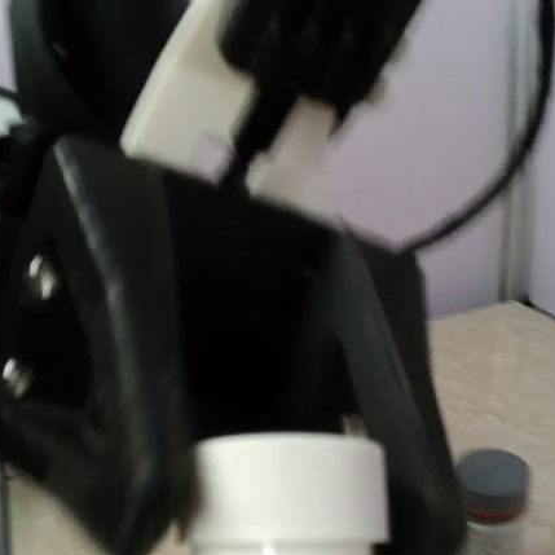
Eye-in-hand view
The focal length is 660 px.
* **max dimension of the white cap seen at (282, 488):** 2.3 centimeters
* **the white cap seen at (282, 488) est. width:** 1.3 centimeters
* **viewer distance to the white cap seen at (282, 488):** 7.4 centimeters
